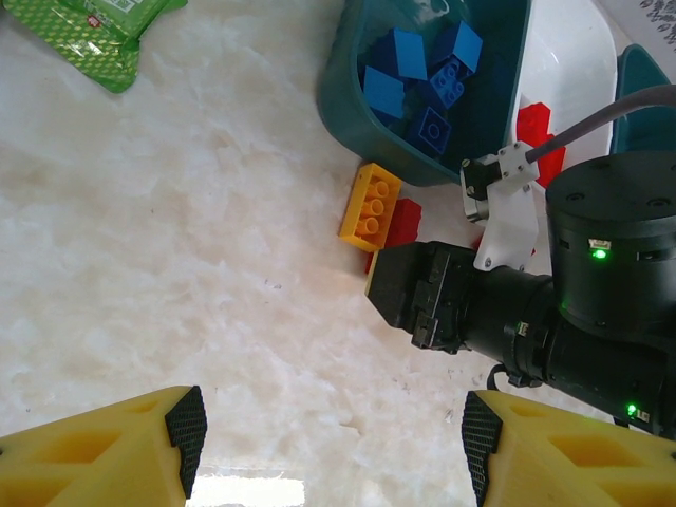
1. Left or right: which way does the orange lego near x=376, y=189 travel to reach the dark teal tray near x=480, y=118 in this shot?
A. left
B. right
B
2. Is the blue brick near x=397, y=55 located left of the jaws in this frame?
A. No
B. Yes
A
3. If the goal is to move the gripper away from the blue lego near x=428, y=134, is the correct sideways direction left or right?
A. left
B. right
A
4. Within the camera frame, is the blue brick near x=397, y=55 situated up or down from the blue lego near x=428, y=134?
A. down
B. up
B
